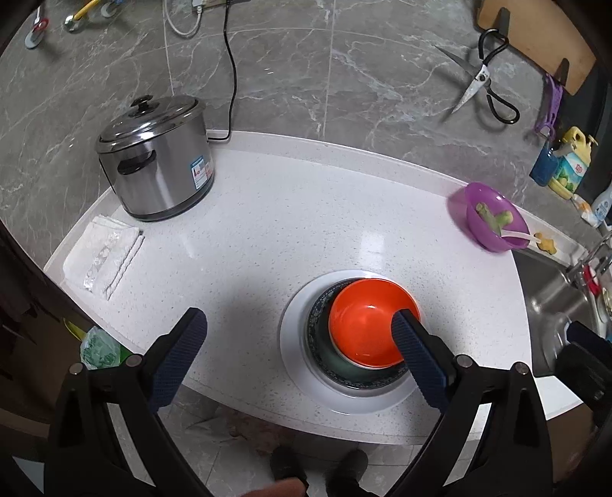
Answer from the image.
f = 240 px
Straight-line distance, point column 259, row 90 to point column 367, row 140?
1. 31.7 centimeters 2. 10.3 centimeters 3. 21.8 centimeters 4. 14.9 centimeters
1
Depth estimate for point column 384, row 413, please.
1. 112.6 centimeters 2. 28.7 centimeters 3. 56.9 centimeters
2
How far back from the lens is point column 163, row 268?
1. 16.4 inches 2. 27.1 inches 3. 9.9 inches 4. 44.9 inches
1
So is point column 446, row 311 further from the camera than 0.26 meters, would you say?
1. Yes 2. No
1
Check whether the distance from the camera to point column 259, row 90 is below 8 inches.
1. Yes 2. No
2
